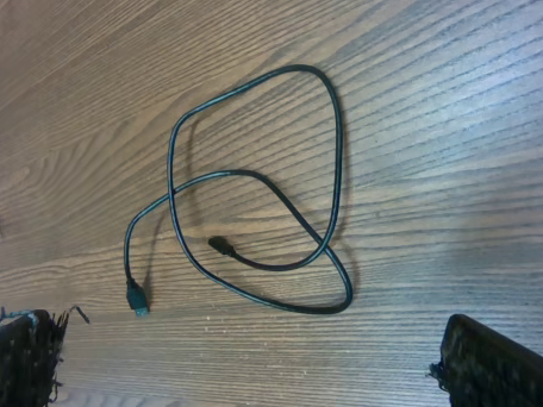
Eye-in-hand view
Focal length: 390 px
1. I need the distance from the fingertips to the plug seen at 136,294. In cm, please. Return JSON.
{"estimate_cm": 31.3}
